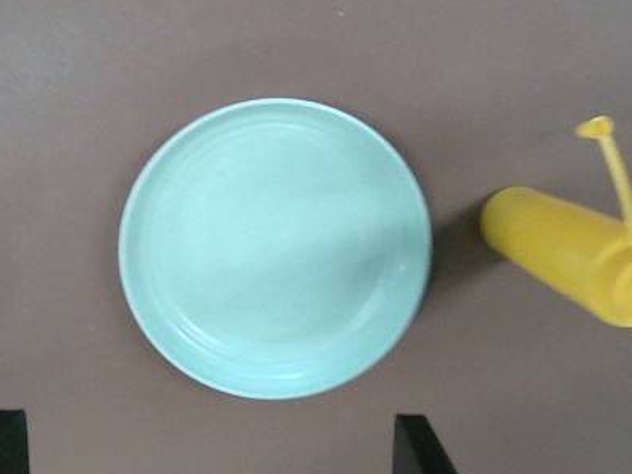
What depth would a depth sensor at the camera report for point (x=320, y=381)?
Approximately 42.9 cm.
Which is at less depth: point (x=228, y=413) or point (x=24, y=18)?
Point (x=24, y=18) is in front.
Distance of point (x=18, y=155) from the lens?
38.9 cm or so.
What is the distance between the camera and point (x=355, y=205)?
Point (x=355, y=205) sits about 41.9 cm away.
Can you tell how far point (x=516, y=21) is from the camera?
Somewhere near 41.3 cm.
